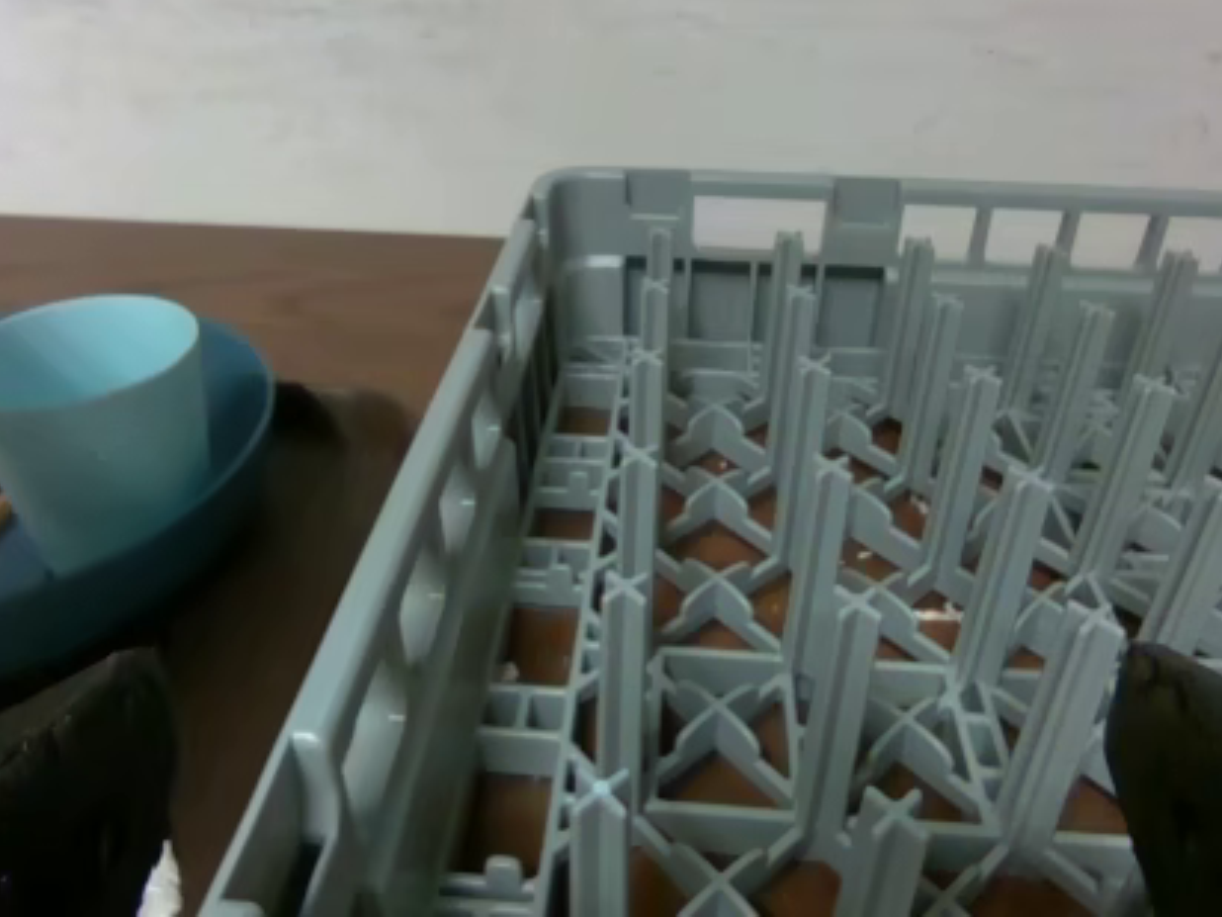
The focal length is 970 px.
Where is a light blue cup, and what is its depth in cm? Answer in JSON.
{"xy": [126, 446], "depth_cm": 29.6}
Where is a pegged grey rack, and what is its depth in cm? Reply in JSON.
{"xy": [823, 482], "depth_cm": 26.5}
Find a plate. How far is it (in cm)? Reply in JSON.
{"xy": [7, 618], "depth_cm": 27.8}
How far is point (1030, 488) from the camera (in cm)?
28.3
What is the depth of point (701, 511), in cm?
37.2
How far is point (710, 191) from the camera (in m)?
0.432
